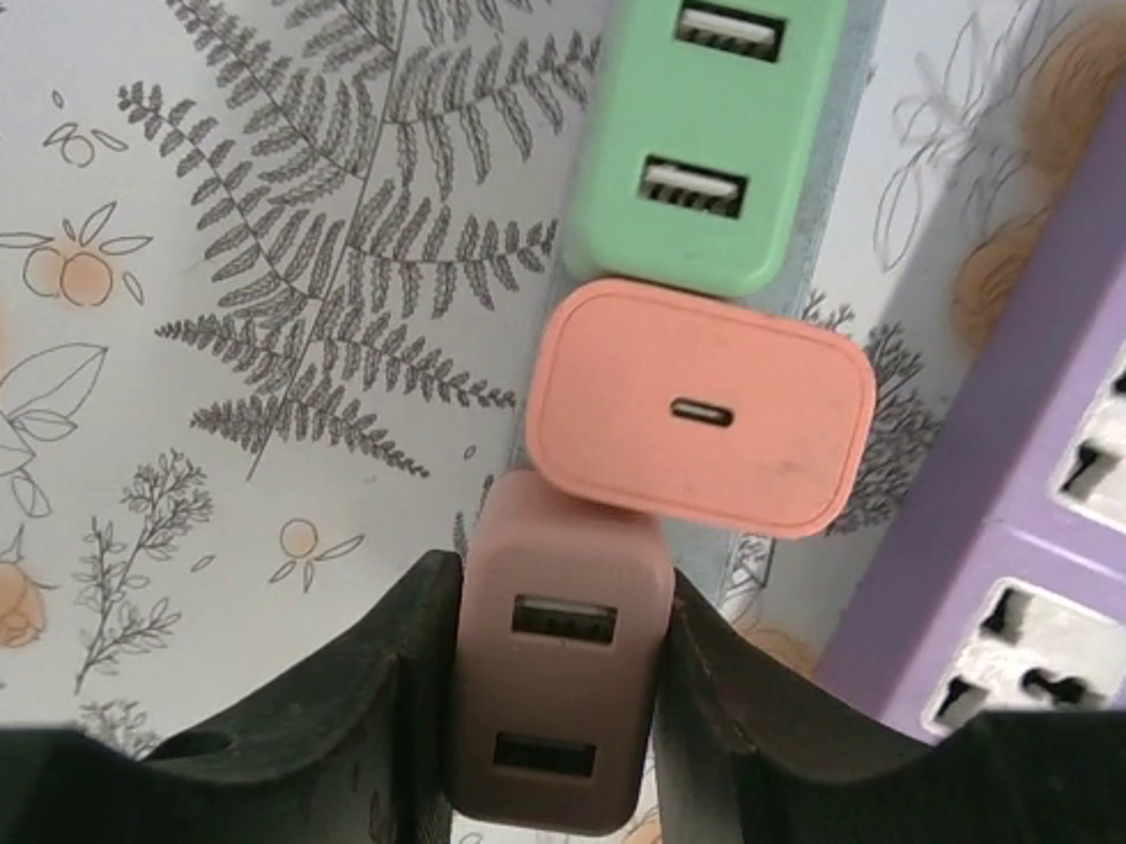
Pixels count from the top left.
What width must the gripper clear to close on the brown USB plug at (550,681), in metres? ~0.025 m
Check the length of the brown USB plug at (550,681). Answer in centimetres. ~4.3 cm
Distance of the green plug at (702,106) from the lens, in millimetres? ~104 mm
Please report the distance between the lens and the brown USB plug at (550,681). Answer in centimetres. ~11.2 cm
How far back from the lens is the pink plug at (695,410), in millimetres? ~111 mm
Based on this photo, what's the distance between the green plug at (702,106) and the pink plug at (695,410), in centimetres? ~3.5 cm
